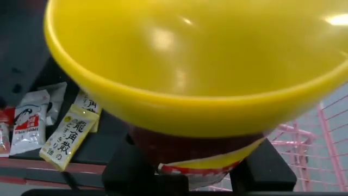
Compute the depth of the spot at pixel x=85, y=170 in camera coordinates. Use metres.
Answer:
0.533 metres
Depth of the spot at pixel x=61, y=132 from the viewer in metres?
Answer:
0.571 metres
What's the depth of the spot at pixel x=38, y=84 in this frame in metres?
Answer:
0.701 metres
The spot at pixel x=26, y=153 from the spot at pixel x=90, y=108, distance in metres?
Answer:
0.253 metres
What's the depth to the spot at pixel x=26, y=153 in metres?
Answer:
0.586 metres
Compute the depth of the spot at pixel x=90, y=108 in camera coordinates. Use metres.
Answer:
0.603 metres
